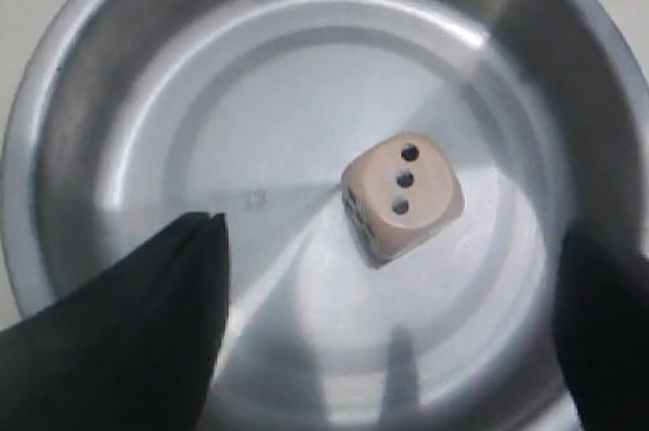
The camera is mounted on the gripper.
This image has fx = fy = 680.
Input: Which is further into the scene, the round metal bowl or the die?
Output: round metal bowl
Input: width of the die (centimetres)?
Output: 3.7
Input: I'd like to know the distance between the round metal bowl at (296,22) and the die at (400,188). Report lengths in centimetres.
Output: 8.1
